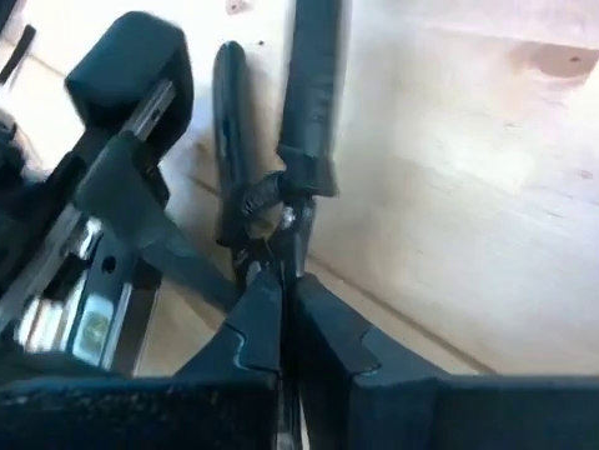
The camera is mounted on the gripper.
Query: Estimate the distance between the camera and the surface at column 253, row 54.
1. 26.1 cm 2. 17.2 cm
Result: 2
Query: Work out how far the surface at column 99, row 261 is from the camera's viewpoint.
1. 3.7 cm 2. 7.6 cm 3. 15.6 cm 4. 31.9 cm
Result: 3
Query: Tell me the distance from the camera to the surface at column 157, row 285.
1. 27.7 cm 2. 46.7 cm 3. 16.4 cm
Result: 3
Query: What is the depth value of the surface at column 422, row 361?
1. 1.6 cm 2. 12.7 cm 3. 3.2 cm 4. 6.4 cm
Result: 4
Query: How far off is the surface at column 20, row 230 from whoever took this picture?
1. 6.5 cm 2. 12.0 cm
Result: 2
